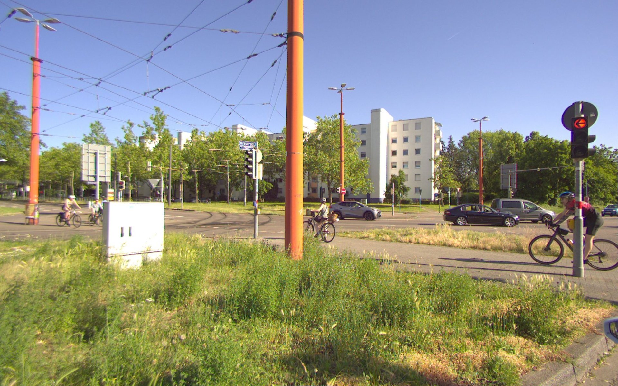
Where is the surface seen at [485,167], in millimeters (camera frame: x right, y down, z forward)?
(42204, -6426, 76724)

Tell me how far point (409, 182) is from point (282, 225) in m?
67.8

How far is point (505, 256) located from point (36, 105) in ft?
85.3

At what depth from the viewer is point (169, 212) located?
32.2m

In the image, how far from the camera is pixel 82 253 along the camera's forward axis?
6.08 metres

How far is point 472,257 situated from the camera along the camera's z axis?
329 inches

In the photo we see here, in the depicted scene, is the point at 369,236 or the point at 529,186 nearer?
the point at 369,236

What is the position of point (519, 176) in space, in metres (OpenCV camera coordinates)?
(39.04, -3.36, 59.30)

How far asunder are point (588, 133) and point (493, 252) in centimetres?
381

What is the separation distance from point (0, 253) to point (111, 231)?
4.08m

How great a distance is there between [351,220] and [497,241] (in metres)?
12.7

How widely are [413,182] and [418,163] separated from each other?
4.19 m

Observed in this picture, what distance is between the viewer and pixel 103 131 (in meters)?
56.4

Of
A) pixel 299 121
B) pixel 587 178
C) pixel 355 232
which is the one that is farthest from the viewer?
pixel 587 178

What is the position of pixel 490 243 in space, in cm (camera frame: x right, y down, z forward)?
(586, 153, 1040)

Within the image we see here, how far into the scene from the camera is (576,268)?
658cm

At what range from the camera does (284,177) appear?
301 inches

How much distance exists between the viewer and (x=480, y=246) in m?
10.3

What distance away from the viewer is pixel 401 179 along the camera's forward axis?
7224cm

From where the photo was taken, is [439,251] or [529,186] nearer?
[439,251]

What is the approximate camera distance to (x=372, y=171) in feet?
233

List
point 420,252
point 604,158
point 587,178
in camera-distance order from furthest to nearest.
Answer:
point 604,158 > point 587,178 > point 420,252

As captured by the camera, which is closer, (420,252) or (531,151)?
(420,252)
